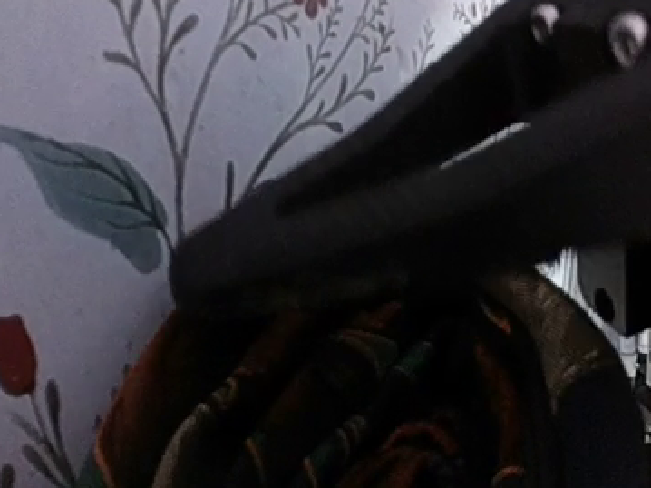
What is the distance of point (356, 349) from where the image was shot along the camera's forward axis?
90 mm

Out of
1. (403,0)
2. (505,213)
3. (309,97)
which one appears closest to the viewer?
(505,213)

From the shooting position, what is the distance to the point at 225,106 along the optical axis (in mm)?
98

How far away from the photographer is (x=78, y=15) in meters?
0.073

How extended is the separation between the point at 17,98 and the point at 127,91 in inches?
0.70

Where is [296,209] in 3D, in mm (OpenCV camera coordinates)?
(-4, -4, 80)

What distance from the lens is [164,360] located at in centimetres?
8.1

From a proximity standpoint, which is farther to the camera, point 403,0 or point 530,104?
point 403,0

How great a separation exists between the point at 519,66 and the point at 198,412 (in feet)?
0.229

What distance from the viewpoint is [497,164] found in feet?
0.196

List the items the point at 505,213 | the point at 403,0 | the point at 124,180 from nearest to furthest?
the point at 505,213, the point at 124,180, the point at 403,0

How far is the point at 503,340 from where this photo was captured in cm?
8.5

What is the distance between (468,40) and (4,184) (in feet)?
0.226

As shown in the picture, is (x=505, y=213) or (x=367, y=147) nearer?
(x=505, y=213)

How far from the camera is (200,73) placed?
93 mm

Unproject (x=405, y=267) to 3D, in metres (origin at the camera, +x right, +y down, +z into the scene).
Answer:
(0.008, 0.002, 0.064)

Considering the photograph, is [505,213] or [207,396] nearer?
[505,213]

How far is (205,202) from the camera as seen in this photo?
0.094 meters

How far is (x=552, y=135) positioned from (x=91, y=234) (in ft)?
0.185

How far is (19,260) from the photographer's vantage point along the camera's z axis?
0.067 meters

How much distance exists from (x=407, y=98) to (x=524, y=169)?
0.033 m

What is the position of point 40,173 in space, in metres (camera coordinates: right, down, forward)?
(-0.035, -0.008, 0.070)

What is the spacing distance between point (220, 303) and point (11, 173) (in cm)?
2.9
